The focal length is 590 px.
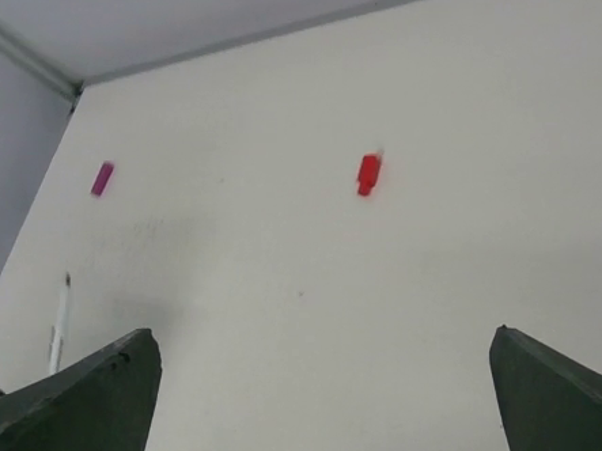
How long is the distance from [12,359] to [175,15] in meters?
0.432

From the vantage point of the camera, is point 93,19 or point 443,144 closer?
point 443,144

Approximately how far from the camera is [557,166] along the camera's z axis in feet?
1.279

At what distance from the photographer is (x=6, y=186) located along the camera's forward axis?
0.854 metres

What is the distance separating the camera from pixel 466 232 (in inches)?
15.95

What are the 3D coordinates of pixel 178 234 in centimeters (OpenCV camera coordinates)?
(-11.9, 1.0, 58.5)

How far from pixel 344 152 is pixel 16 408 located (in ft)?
1.419

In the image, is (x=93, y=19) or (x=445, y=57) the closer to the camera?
(x=445, y=57)

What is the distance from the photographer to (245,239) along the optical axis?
1.731ft

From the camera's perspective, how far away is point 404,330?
0.397 metres

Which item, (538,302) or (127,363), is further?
(538,302)

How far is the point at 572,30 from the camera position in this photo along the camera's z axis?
17.06 inches

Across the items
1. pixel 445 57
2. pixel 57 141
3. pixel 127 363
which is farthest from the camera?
pixel 57 141

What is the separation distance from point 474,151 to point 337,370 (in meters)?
0.189

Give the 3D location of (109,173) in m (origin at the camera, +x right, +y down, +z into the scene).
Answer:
(-0.225, -0.060, 0.712)

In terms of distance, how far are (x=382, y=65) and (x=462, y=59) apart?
0.253 feet

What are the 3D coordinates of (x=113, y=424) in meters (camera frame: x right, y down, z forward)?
(-0.037, 0.039, 0.115)

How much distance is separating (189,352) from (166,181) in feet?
0.695

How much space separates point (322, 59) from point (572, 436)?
526mm

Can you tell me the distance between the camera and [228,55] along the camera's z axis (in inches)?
26.81

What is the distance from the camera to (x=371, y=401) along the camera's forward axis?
38.7 cm

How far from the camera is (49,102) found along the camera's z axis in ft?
2.974

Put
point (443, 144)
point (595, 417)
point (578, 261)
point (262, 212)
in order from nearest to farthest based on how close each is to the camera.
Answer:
point (595, 417) → point (578, 261) → point (443, 144) → point (262, 212)
